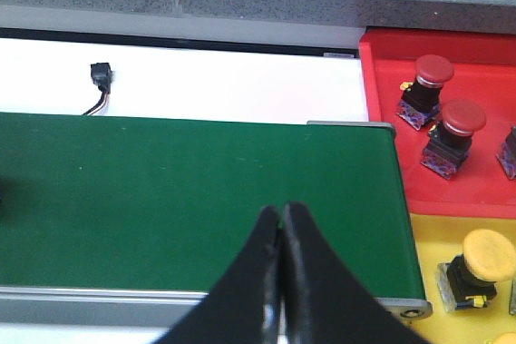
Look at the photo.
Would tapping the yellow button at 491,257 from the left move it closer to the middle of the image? no
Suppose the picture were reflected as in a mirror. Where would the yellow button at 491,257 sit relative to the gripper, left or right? left
